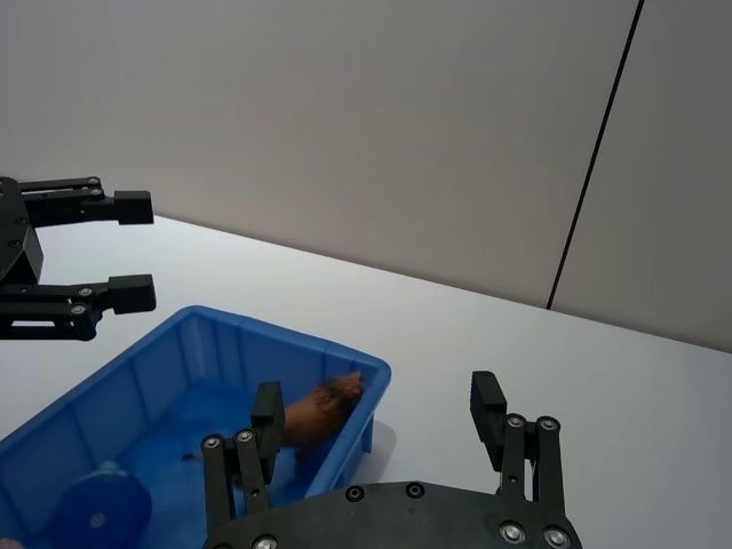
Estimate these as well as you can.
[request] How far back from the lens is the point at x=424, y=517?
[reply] About 10.6 cm
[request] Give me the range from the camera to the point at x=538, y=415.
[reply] About 37.3 cm
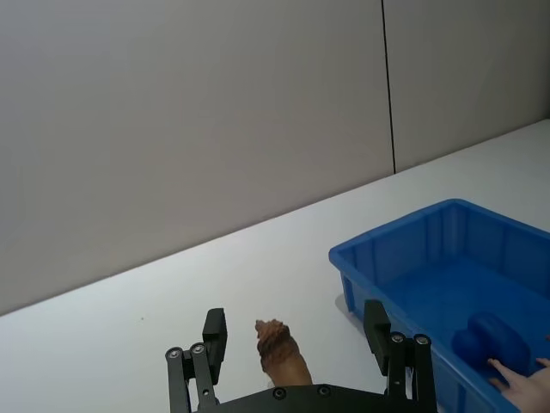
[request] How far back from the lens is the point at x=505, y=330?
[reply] About 25.4 cm
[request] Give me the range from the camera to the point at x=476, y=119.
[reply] About 69.6 cm
